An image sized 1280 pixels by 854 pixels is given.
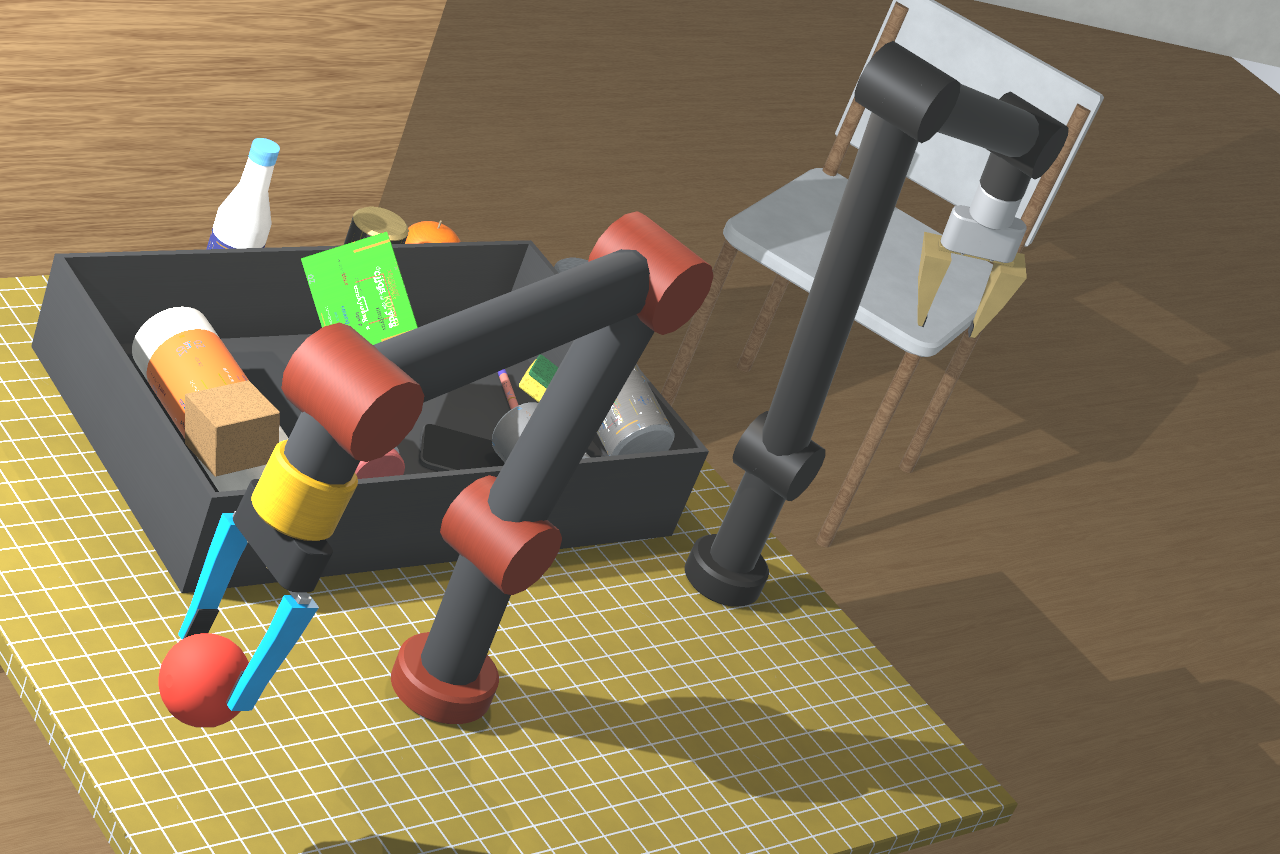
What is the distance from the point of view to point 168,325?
2.674m

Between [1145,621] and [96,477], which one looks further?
[1145,621]

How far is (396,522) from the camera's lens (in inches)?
101.08

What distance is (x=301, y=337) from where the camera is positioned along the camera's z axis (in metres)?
2.892

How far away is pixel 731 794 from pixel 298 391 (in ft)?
2.363

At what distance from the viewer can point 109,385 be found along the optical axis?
8.411 ft

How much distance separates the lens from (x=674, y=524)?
281.7 centimetres

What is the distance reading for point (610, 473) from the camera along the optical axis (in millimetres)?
2699

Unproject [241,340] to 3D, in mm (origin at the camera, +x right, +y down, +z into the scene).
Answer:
(-444, -96, 2846)

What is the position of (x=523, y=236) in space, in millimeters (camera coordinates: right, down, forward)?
(-235, -385, 5157)

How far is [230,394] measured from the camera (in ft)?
8.239

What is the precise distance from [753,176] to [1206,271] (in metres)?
1.198

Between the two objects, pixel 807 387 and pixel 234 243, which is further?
pixel 234 243

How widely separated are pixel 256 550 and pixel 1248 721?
2940 mm

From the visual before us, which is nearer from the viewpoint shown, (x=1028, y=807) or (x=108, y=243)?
(x=108, y=243)

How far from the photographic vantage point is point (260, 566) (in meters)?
2.502

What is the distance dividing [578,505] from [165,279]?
50.6 cm
